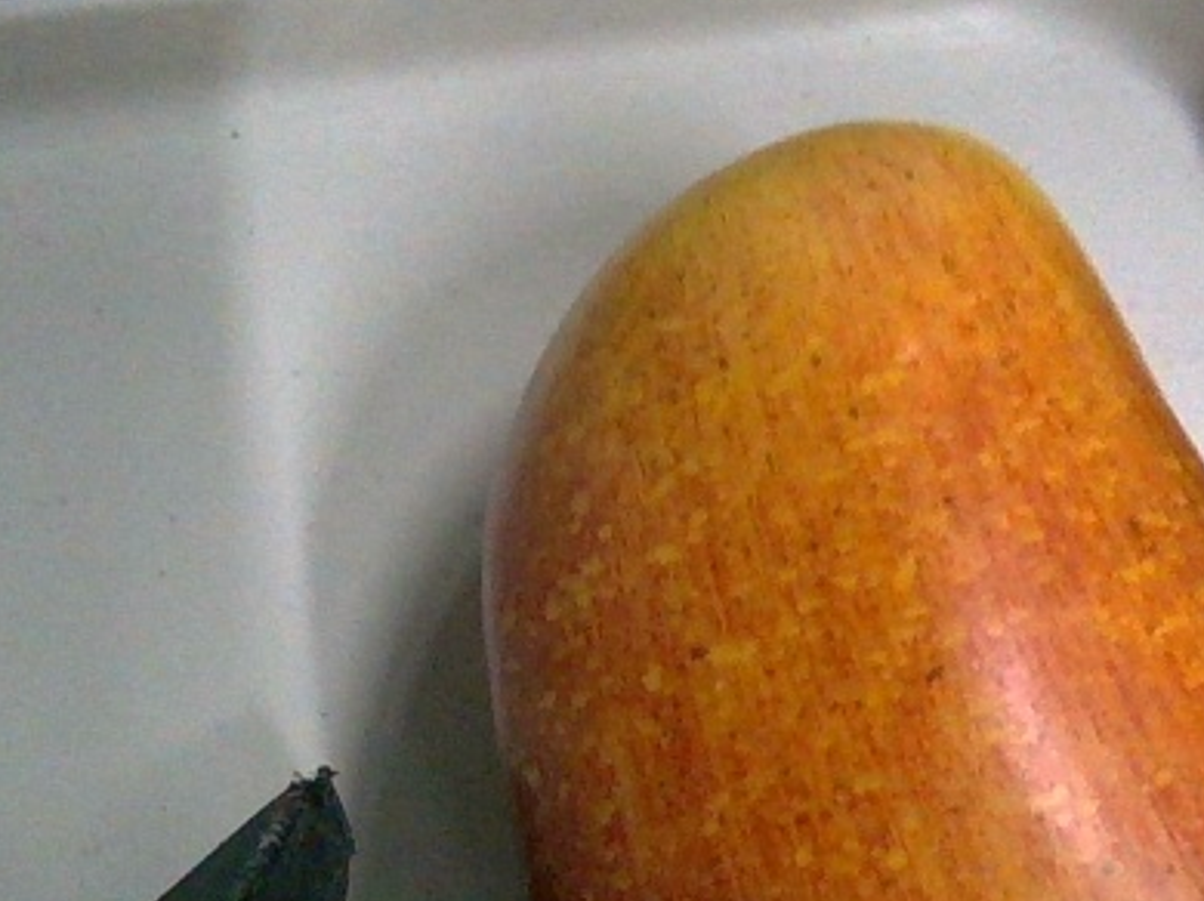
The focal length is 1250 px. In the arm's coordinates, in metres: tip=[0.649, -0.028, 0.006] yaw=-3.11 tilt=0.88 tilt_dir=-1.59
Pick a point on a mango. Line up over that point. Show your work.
Mango: at (958, 769)
Spot straight below the gripper: (855, 824)
Error right in the picture ≈ 0.000 m
Error up in the picture ≈ -0.002 m
Picture right, in the arm's axes = (cos(yaw), sin(yaw)) = (cos(-3.11), sin(-3.11)) = (-1.000, -0.032)
Picture up, in the arm's axes = (-sin(yaw), cos(yaw)) = (0.032, -1.000)
Move = error right × picture right + error up × picture up = 0.000 × (-1.000, -0.032) + (-0.002) × (0.032, -1.000) = (0.000, 0.002) m
Target = tip + move = (0.649, -0.028) + (0.000, 0.002) = (0.649, -0.026) m
Length of the move = √(0.000² + 0.002²) = 0.002 m
Lined up to begin with (within 0.02 m)? 0.002 < 0.02, so yes
